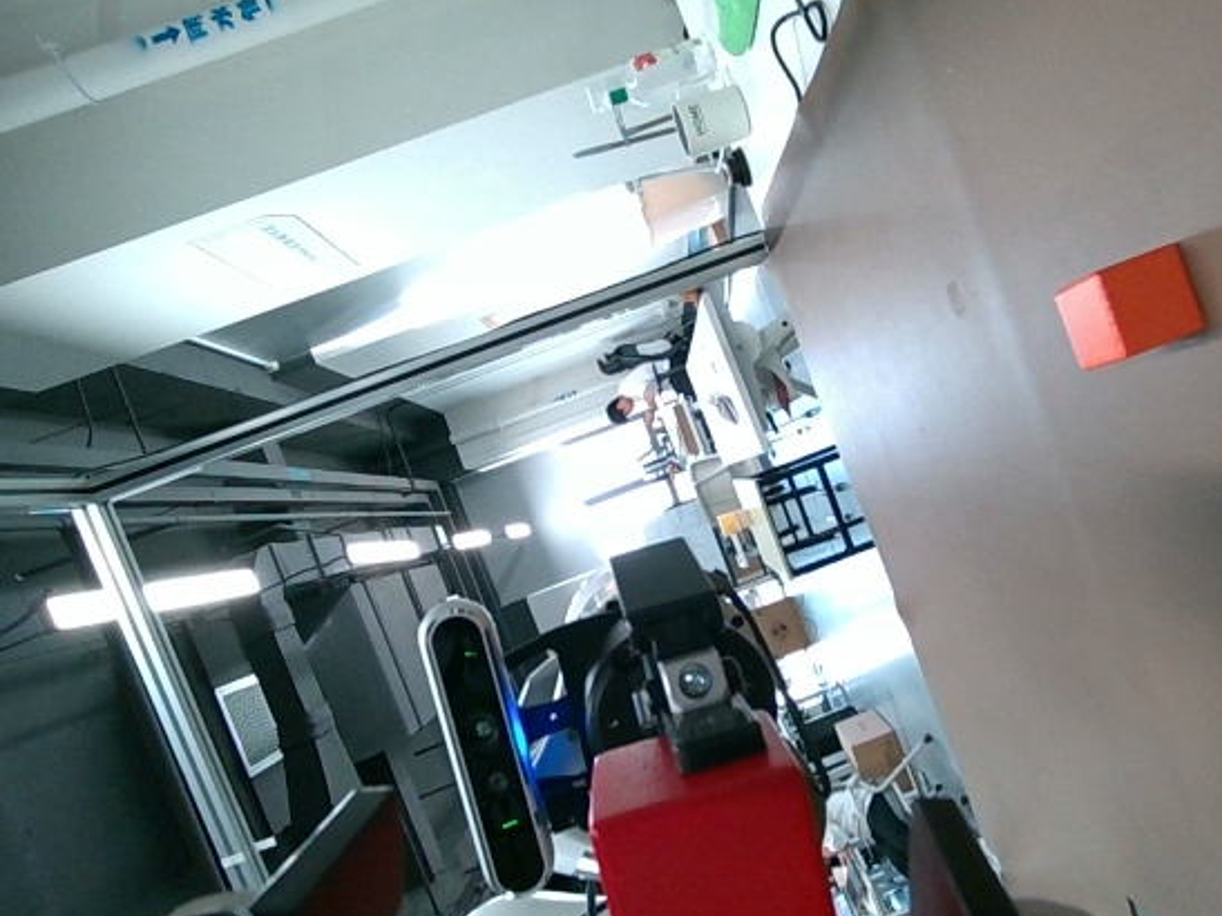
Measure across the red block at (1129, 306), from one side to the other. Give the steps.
Actual size ≈ 4.7 cm
Edges: (1114, 266), (1145, 350)
Apparent size = sqrt((1145 - 1114)^2 + (350 - 266)^2) = 90 px
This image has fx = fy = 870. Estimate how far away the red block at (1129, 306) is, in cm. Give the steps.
Distance from the camera = focal length * actual size / apparent size = 870 * 4.7 / 90 = 45.4 cm
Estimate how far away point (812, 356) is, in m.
1.43
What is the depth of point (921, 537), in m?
1.18
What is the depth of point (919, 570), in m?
1.26
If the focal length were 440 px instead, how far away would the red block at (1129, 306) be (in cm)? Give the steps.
Distance from the camera = focal length * actual size / apparent size = 440 * 4.7 / 90 = 23.0 cm
